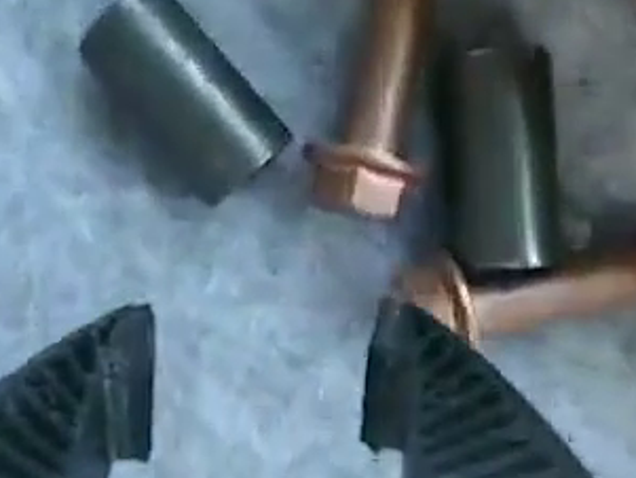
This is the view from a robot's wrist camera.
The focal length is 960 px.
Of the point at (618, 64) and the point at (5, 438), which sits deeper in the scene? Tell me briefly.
the point at (618, 64)
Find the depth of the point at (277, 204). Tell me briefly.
It's 16.9 centimeters away.
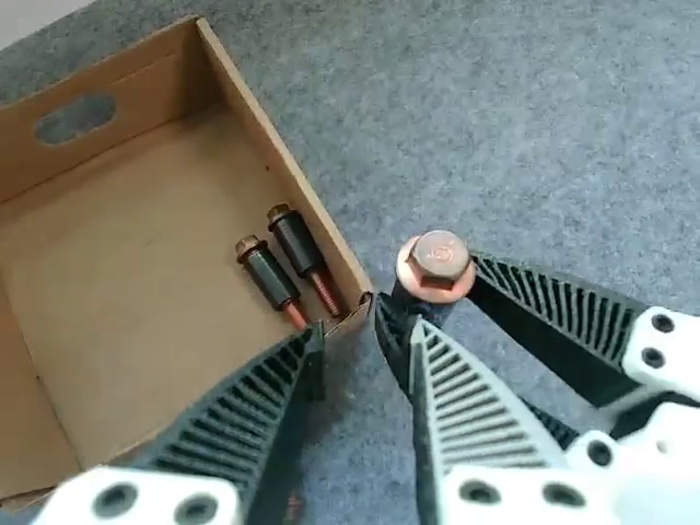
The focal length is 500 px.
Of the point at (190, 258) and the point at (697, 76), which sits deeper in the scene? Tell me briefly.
the point at (697, 76)
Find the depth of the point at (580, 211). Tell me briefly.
It's 29.8 centimeters away.
